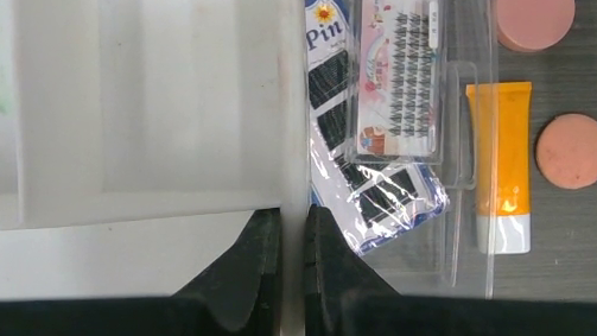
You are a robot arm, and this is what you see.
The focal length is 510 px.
Prompt: A vertical line starts at the photo's centre and slides sideways. To reach a side edge without ever crossing the orange tube, which way should it slide, left or right?
Response: left

Prompt: To slide the orange tube toward the centre of the photo, which side of it should you push on, right or left?
Response: right

Prompt: If the robot turned its wrist camera as little as possible so that the peach compact just slipped out of view, would it turn right or left?
Response: left

